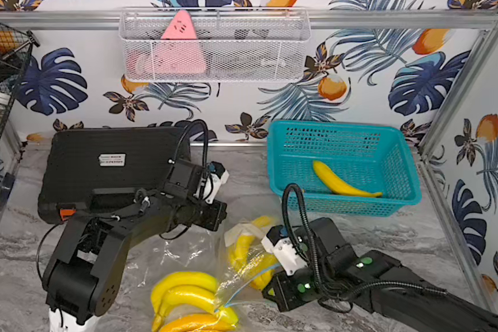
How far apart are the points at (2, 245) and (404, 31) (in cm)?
107.4
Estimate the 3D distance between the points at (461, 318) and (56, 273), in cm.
51.2
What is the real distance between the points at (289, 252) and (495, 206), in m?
0.559
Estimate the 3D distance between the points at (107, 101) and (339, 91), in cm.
62.2
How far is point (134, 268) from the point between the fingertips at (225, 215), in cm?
25.1
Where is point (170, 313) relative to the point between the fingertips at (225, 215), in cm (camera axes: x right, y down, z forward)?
-12.5, 20.4, -11.8
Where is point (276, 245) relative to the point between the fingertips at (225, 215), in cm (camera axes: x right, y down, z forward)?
7.7, 4.3, -25.3
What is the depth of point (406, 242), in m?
1.047
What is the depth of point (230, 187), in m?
1.150
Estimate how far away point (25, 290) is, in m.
0.961
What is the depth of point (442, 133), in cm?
117.9
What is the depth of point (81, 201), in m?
1.029
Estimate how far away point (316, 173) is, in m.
1.163
